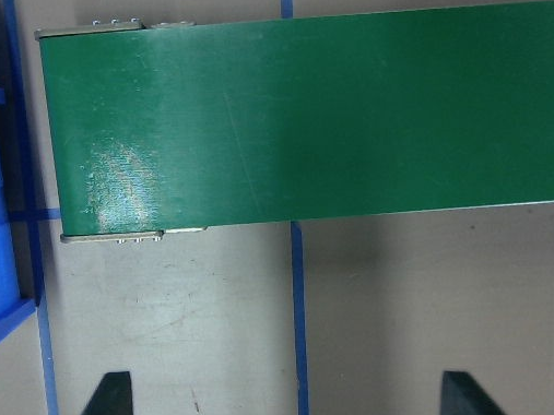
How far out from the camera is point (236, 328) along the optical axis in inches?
18.71

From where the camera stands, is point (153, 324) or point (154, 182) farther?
point (153, 324)

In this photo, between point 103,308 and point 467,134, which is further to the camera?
point 103,308

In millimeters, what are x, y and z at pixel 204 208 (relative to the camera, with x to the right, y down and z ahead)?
(-56, 0, 388)

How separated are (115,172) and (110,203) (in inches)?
0.98

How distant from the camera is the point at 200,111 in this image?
379 mm

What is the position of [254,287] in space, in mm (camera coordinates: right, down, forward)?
(-21, 74, 470)

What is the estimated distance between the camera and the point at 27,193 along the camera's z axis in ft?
1.471

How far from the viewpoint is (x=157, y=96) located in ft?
1.231

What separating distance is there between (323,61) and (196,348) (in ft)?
0.932

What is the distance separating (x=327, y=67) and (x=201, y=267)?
21.1cm

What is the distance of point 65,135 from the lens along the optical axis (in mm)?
376

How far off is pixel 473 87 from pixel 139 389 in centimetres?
39.4

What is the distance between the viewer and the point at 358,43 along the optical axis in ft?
1.236

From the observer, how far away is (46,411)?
1.570ft

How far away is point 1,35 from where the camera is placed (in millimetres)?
428

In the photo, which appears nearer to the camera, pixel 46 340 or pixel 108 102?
pixel 108 102

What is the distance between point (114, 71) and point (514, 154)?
30.8 cm

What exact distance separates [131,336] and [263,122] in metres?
0.242

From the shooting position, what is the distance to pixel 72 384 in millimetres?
476

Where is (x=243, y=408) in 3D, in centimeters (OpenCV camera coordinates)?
(-3.3, 19.3, 48.7)
